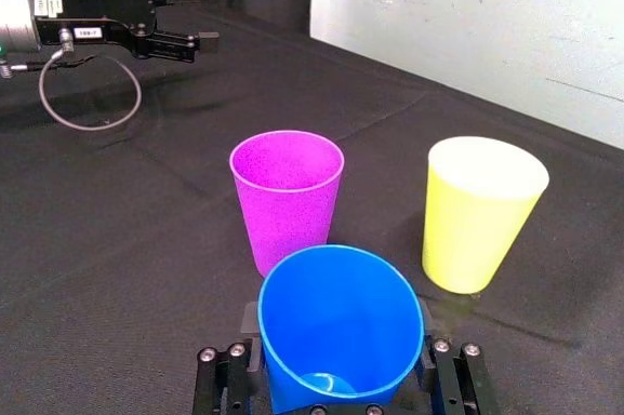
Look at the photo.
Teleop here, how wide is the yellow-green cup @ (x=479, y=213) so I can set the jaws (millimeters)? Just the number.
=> 56
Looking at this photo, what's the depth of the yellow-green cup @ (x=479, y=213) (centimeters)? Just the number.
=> 21.8
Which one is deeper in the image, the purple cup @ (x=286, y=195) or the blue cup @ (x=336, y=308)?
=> purple cup
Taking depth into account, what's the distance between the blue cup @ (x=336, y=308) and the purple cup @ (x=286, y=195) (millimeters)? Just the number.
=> 61
